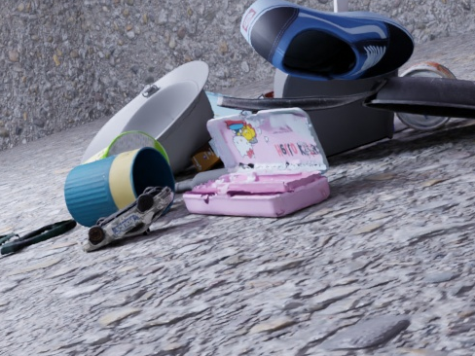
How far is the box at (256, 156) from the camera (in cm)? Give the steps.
Opposite edges: (184, 192), (330, 192)
Physical span ~ 15.5 cm
Span in pixels = 330 - 184 = 146 px
Focal length ~ 890 px
Distance = focal length * physical span / span in pixels = 890 * 15.5 / 146 = 94.5 cm
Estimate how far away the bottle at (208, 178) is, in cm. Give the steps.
Opposite edges: (176, 192), (232, 169)
Physical span ~ 7.4 cm
Span in pixels = sqrt((232 - 176)**2 + (192 - 169)**2) = 61 px
Distance = focal length * physical span / span in pixels = 890 * 7.4 / 61 = 108.0 cm
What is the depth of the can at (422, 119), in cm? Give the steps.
Opposite edges: (425, 61), (425, 131)
Physical span ~ 9.1 cm
Span in pixels = 131 - 61 = 70 px
Distance = focal length * physical span / span in pixels = 890 * 9.1 / 70 = 115.7 cm
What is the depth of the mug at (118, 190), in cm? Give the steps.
Opposite edges: (65, 204), (166, 159)
Physical span ~ 13.3 cm
Span in pixels = sqrt((166 - 65)**2 + (204 - 159)**2) = 111 px
Distance = focal length * physical span / span in pixels = 890 * 13.3 / 111 = 106.6 cm
